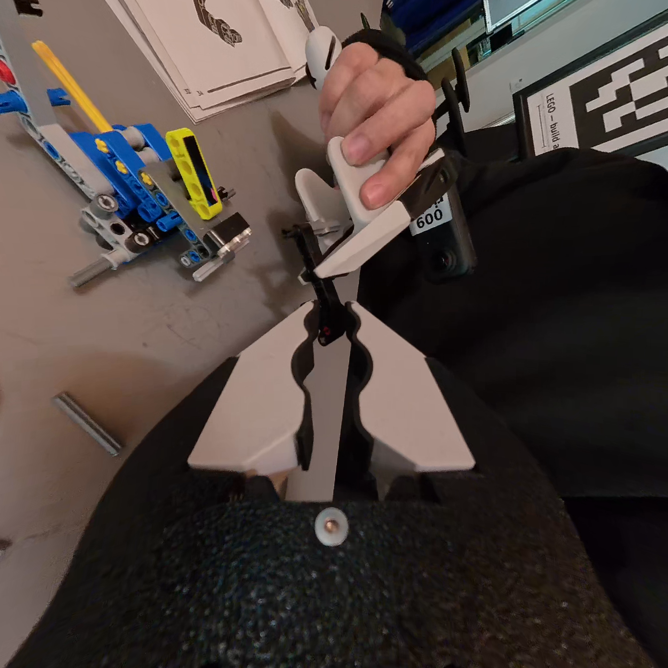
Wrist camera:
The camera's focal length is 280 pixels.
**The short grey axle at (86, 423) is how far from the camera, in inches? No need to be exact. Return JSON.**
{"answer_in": 4}

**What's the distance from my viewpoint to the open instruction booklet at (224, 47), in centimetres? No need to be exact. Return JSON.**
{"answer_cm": 18}

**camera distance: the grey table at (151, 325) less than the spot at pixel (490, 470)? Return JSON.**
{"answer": false}

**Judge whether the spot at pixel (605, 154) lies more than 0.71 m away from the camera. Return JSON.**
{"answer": false}

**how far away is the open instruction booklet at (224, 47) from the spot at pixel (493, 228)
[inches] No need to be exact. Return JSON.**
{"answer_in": 12}

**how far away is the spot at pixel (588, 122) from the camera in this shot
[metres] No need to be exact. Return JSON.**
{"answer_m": 0.51}

